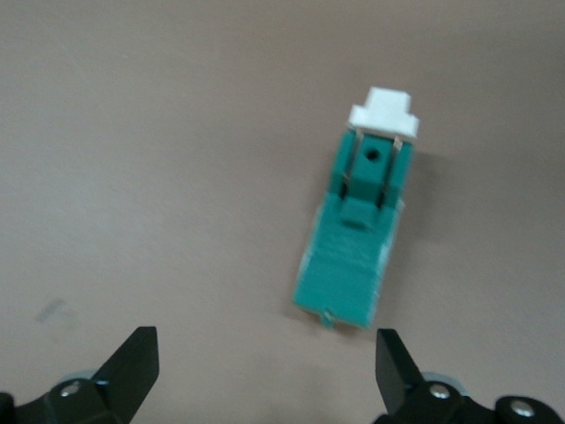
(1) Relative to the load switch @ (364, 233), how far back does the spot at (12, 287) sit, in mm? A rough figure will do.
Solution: approximately 50 mm
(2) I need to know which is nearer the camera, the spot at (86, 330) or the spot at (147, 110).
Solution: the spot at (86, 330)
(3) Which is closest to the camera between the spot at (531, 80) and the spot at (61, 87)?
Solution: the spot at (531, 80)
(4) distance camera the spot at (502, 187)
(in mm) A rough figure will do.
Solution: approximately 246 mm
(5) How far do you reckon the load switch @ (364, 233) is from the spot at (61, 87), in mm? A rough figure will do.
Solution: approximately 297 mm
